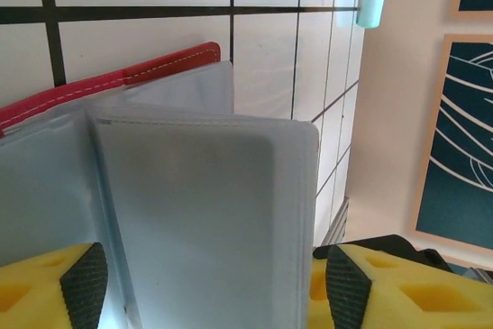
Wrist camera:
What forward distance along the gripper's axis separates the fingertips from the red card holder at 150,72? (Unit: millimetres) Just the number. 54
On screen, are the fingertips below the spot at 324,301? no
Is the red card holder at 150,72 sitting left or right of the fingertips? left
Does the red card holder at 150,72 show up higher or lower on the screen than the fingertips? higher
